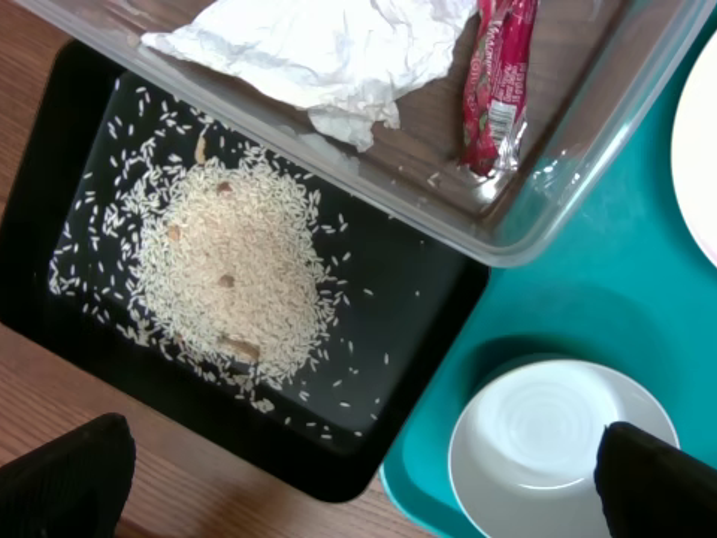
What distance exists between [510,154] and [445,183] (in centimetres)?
4.0

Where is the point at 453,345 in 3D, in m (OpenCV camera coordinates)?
(0.055, 0.045, 0.282)

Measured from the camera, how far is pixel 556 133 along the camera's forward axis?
10.54 inches

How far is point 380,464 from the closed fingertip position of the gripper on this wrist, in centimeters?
21.7

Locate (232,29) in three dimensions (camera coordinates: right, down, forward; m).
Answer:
(-0.062, -0.118, 0.239)

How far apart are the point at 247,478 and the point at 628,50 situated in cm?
34.8

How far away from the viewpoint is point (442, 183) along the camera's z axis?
0.949ft

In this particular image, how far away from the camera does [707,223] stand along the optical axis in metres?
0.257

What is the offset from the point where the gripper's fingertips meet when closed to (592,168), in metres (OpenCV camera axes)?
(0.089, -0.072, 0.089)

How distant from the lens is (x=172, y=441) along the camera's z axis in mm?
350

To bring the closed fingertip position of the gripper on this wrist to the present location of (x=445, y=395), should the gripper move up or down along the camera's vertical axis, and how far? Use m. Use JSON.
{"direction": "down", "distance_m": 0.049}

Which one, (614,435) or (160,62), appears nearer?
(614,435)

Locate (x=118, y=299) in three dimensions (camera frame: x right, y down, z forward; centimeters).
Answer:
(-16.5, 2.1, 33.8)

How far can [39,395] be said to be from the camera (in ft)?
1.182

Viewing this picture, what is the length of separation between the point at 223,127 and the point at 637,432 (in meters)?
0.286

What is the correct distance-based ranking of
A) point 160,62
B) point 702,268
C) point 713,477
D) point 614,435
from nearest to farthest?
point 713,477 → point 614,435 → point 160,62 → point 702,268

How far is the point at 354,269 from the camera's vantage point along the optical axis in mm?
308

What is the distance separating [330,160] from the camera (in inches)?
8.49

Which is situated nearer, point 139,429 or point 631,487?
point 631,487

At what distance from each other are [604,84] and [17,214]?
1.133 ft

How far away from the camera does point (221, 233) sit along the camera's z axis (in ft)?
1.038

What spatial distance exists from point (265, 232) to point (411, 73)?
131 mm

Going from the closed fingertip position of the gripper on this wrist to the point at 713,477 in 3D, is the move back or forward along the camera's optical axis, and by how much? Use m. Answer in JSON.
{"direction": "back", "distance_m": 0.027}

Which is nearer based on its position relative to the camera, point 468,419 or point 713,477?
point 713,477

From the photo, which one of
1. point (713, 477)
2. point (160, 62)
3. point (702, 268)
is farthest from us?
point (702, 268)

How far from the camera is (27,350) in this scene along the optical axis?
0.355 m

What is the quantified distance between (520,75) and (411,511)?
0.272m
